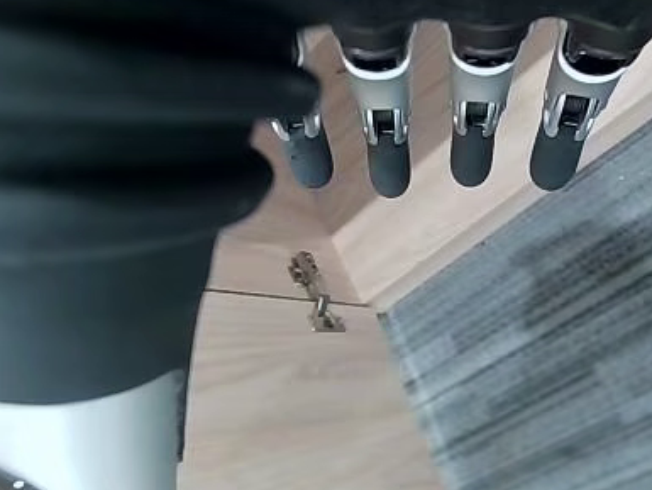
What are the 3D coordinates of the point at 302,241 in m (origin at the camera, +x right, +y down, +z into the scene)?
(-0.028, -0.003, 0.665)

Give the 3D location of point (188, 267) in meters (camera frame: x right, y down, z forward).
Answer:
(-0.016, 0.003, 0.065)

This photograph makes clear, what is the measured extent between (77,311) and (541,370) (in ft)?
2.09

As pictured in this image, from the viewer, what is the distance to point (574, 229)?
0.60m

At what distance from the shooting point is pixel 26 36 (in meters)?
0.04

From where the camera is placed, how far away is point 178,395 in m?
0.08

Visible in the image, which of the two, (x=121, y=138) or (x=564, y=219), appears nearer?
(x=121, y=138)

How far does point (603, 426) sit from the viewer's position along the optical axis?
1.842 feet

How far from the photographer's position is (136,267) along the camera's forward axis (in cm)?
5.8

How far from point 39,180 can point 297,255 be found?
58.6 cm

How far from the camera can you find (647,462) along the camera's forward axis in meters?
0.53

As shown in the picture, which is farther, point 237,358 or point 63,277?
point 237,358

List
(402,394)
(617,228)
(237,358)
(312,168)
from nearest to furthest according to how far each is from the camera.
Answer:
(312,168)
(237,358)
(617,228)
(402,394)

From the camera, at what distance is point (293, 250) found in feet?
2.10

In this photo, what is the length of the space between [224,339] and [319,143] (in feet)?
1.12

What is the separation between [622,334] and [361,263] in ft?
1.06

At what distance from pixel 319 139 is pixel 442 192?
0.49 meters

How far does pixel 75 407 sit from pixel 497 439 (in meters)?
0.66

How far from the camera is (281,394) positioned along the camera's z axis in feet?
1.70

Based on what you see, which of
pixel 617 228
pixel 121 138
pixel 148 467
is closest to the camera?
pixel 121 138

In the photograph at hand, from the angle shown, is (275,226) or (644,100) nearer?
(644,100)

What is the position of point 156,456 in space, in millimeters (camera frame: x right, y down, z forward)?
(-23, 30, 74)

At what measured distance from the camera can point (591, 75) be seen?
0.12 metres
